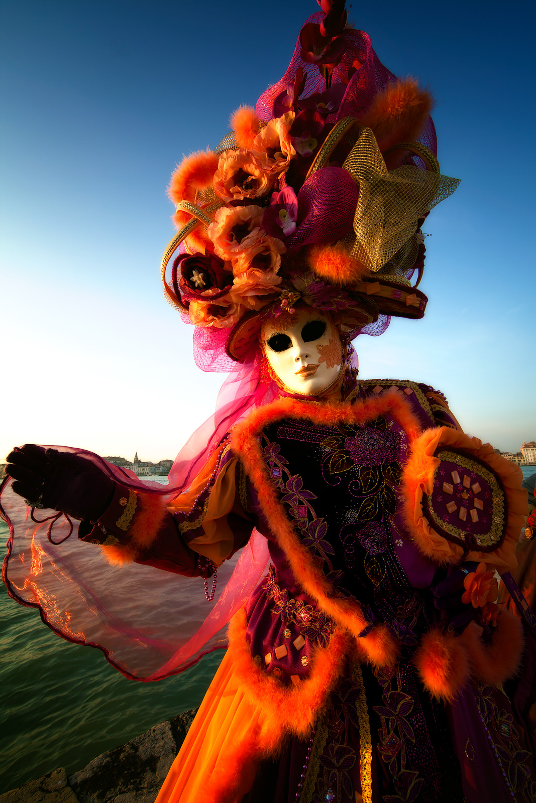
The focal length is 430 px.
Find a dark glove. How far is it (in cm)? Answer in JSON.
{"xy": [60, 481], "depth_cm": 85.8}
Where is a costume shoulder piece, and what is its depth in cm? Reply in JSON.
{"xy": [463, 500], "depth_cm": 84.3}
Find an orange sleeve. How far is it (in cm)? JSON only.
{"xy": [214, 515], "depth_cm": 101.4}
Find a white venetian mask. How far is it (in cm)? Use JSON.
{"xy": [304, 352], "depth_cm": 108.2}
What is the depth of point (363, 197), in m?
1.002
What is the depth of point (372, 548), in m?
0.936
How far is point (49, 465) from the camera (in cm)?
85.7
